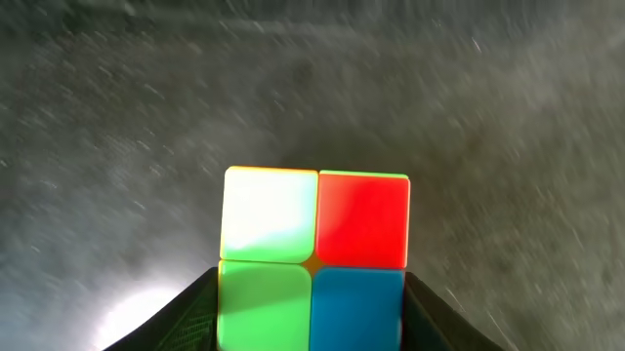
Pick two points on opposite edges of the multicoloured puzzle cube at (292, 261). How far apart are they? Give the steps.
Physical size: about 4.8 cm
Edges: (222, 258), (405, 266)
Size in pixels = sqrt((405 - 222)^2 + (266 - 258)^2) = 183 px
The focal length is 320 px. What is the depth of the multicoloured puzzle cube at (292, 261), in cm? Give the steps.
Depth = focal length * physical size / size in pixels = 320 * 4.8 / 183 = 8.4 cm
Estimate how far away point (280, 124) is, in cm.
16.6
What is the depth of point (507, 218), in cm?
17.3
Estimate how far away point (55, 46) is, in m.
0.158
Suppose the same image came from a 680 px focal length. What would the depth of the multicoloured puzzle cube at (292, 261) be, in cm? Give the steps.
Depth = focal length * physical size / size in pixels = 680 * 4.8 / 183 = 17.8 cm
